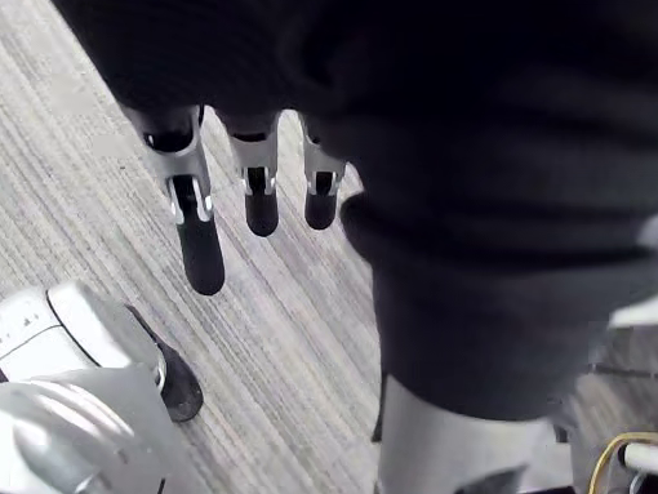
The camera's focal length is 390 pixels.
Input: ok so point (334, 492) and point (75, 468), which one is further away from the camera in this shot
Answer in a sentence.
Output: Point (334, 492) is the more distant one.
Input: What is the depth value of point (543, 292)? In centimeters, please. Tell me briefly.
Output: Roughly 6.6 centimetres from the viewpoint.
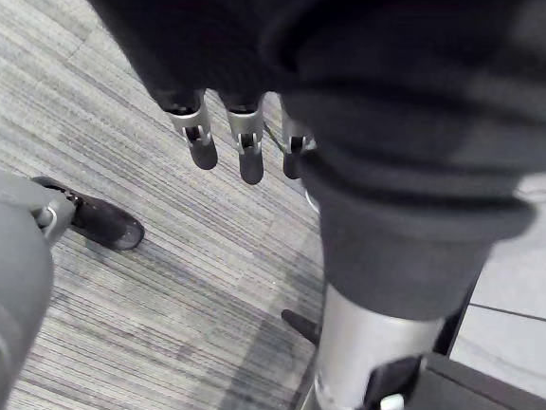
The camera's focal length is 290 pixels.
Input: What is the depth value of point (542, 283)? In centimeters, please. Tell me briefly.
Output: Roughly 58.0 centimetres from the viewpoint.
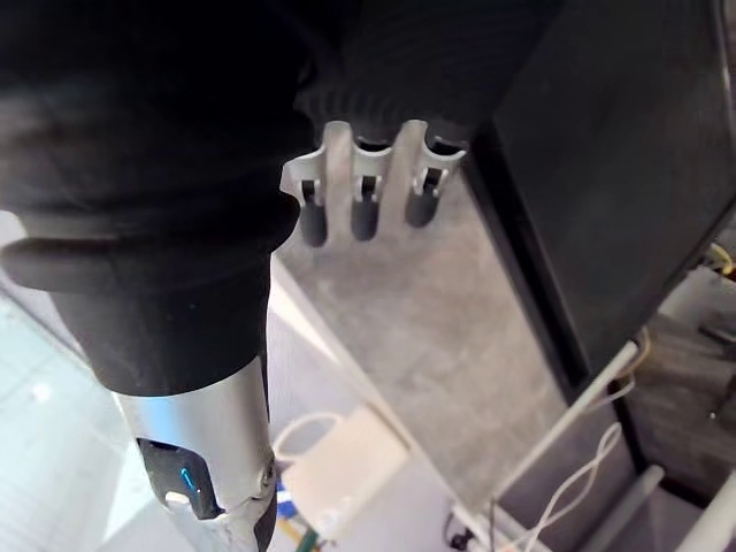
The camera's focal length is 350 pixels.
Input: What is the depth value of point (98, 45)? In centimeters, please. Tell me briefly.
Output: Roughly 4.0 centimetres from the viewpoint.
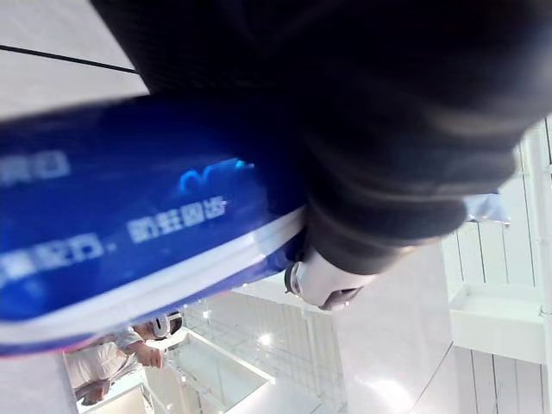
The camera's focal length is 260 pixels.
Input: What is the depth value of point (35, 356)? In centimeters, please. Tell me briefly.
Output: Roughly 29.5 centimetres from the viewpoint.
